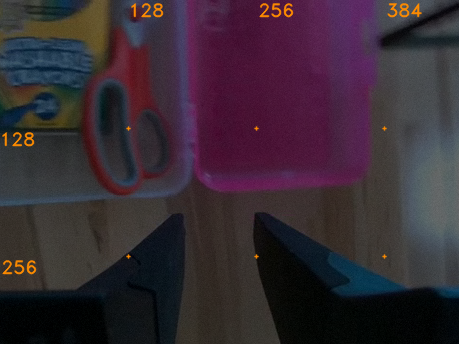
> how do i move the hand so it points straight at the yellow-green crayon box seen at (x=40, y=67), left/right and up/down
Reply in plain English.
Roughly 0.100 m left and 0.050 m up.
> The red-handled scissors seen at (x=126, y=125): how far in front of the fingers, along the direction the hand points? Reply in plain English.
Estimated 0.091 m.
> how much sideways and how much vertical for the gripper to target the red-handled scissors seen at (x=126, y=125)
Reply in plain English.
Move 0.052 m left and 0.016 m up.
